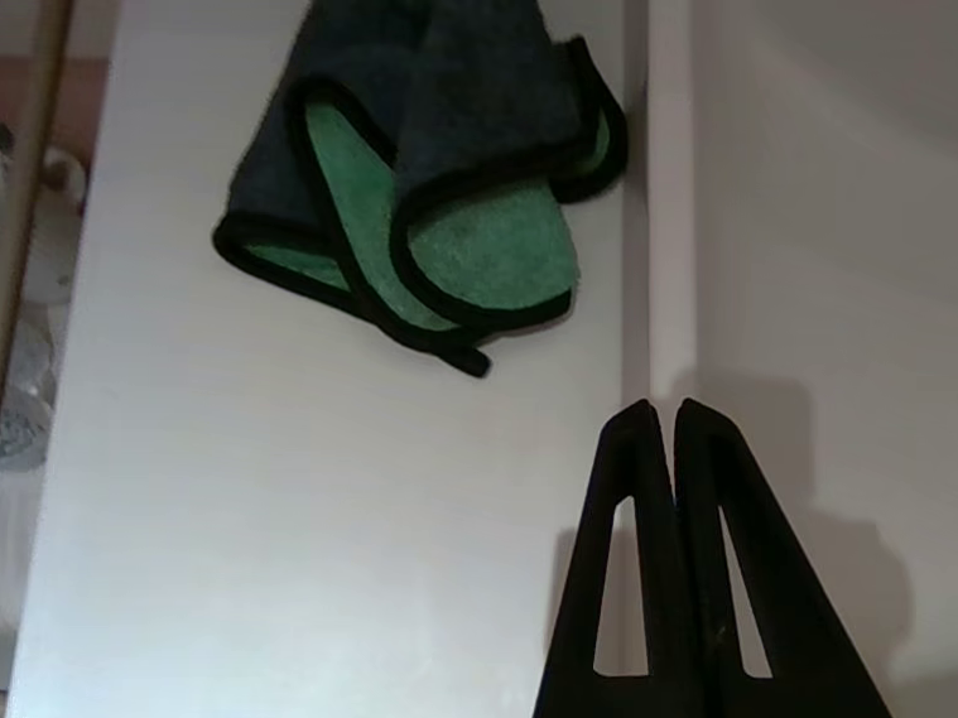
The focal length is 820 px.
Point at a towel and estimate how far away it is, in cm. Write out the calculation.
Position in the image: (444, 124)
Endpoints: (278, 86), (562, 215)
Size in pixels = sqrt((562 - 278)**2 + (215 - 86)**2) = 312 px
True size ~ 11.3 cm
Distance = focal length * true size / size in pixels = 820 * 11.3 / 312 = 29.7 cm
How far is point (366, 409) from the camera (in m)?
0.314
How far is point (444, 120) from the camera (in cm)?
29.0
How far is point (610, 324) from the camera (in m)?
0.326
